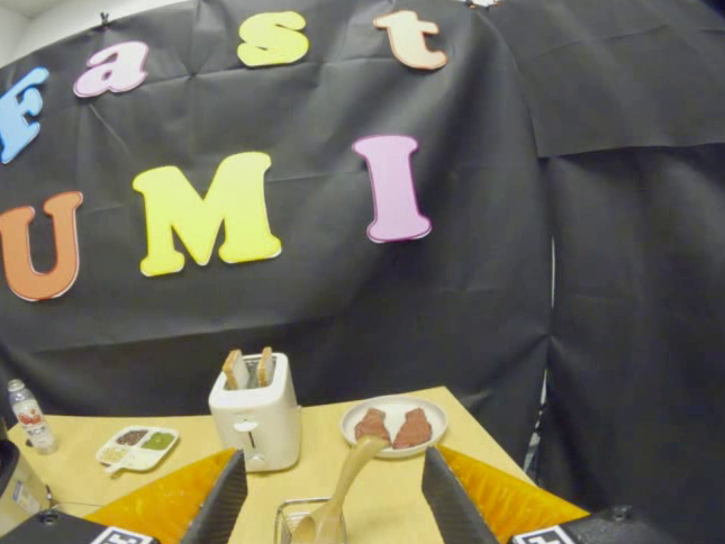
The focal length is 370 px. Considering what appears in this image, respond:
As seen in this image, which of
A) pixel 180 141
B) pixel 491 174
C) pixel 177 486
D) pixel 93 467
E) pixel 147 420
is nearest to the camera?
pixel 177 486

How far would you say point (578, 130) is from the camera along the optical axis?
81.5 centimetres

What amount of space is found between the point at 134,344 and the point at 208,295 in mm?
252

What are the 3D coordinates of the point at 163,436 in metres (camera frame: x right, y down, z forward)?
(-0.403, 0.372, 0.584)

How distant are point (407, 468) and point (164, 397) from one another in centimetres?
66.7

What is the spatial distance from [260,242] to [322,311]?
0.25m

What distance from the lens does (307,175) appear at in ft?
2.92

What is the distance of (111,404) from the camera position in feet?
2.47

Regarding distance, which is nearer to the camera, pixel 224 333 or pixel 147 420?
pixel 147 420

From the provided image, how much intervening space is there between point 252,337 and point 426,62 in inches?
42.04

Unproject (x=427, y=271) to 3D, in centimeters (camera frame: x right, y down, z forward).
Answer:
(17.1, -0.4, 93.9)

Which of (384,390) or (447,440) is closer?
(447,440)

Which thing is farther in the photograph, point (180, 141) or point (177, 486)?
point (180, 141)

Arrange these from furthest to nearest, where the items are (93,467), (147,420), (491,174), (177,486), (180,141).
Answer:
(491,174), (180,141), (147,420), (93,467), (177,486)

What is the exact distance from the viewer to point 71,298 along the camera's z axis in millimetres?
727

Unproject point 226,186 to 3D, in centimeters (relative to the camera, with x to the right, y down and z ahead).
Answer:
(-33.5, -25.4, 84.8)

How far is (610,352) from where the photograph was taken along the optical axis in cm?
75.6

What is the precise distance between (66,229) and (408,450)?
1.00 meters

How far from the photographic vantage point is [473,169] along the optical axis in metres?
0.95

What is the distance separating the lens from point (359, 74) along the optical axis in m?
0.91

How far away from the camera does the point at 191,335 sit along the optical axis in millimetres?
814

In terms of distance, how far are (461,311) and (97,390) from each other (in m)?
1.04

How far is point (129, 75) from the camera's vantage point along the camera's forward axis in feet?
2.43
